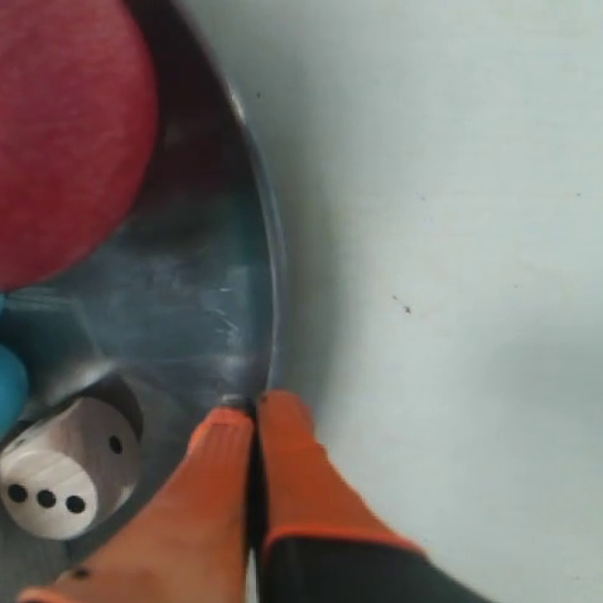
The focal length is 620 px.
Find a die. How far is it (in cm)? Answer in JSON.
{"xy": [67, 472], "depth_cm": 16.3}
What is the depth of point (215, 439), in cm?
9.5
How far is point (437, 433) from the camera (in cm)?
18.1
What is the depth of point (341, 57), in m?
0.159
